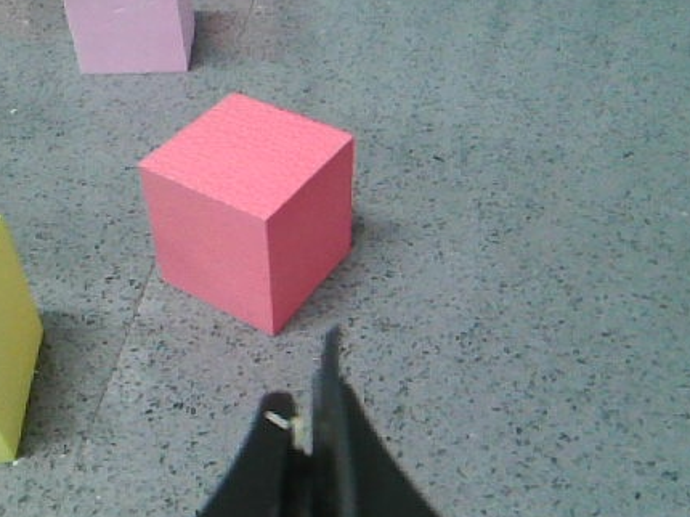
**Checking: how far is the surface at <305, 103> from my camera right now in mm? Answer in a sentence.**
The distance between the lens and the surface at <305, 103> is 435 millimetres.

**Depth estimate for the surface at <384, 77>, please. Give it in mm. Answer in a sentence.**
The z-distance from the camera to the surface at <384, 77> is 456 millimetres.

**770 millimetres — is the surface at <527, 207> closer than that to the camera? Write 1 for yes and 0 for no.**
1

